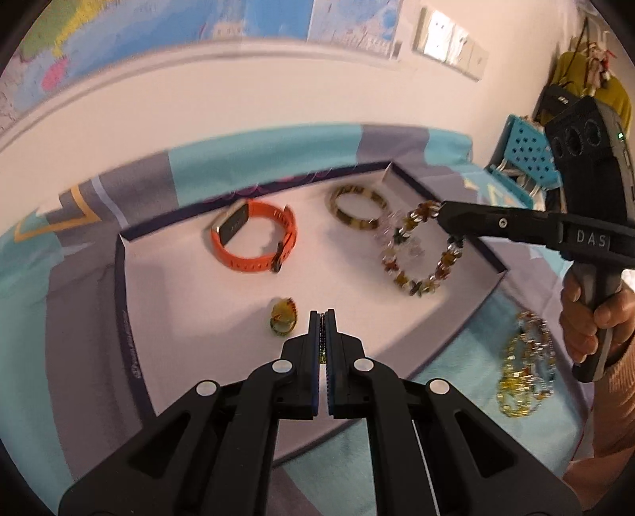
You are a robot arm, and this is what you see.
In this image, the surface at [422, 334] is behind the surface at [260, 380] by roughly 9.7 cm.
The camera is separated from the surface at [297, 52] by 20.1 cm.
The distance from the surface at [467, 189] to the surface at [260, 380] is 40.1 cm.
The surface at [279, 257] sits 16.9 cm from the camera.
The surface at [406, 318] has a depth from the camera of 17.2 cm.
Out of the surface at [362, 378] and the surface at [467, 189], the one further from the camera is the surface at [467, 189].
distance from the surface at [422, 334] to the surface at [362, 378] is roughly 11.4 cm
